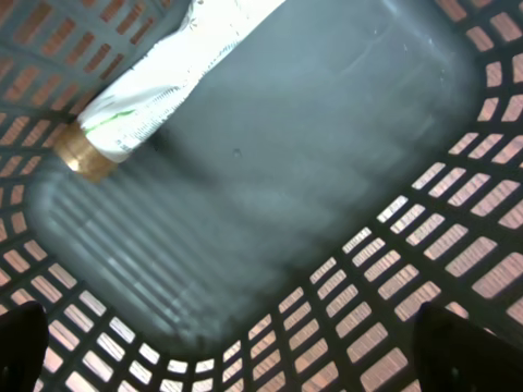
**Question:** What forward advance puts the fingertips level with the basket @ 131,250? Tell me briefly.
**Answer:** Measured along the approach axis, the fingertips are short of the basket @ 131,250 by 19.6 centimeters.

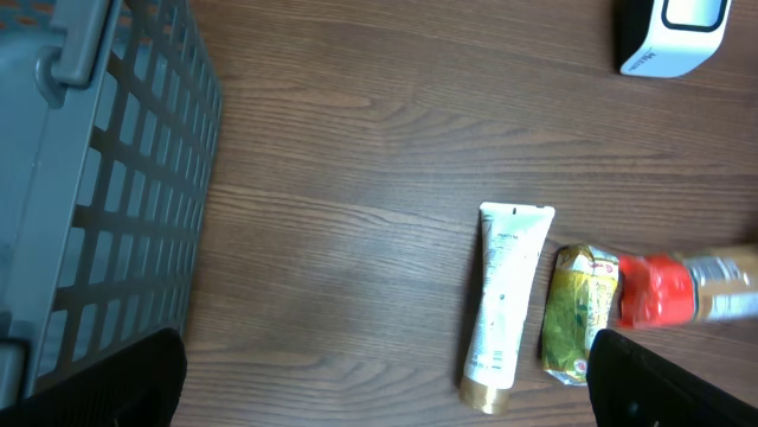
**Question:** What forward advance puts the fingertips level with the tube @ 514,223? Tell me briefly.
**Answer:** Measured along the approach axis, the fingertips are short of the tube @ 514,223 by 28.2 centimeters.

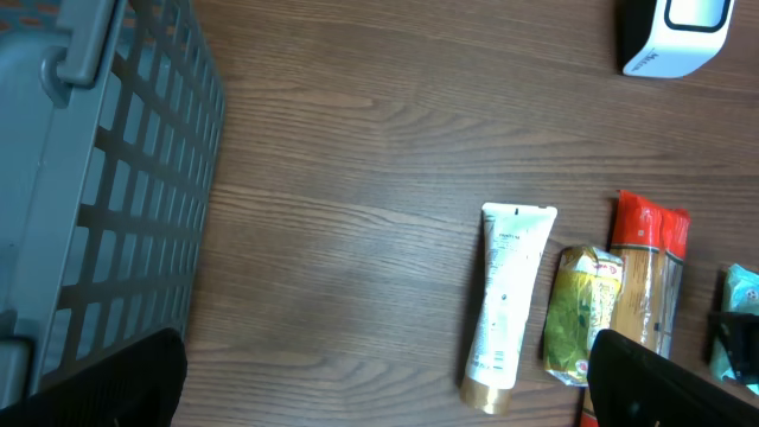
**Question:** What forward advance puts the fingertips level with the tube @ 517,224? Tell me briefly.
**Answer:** Measured along the approach axis, the fingertips are short of the tube @ 517,224 by 28.1 centimeters.

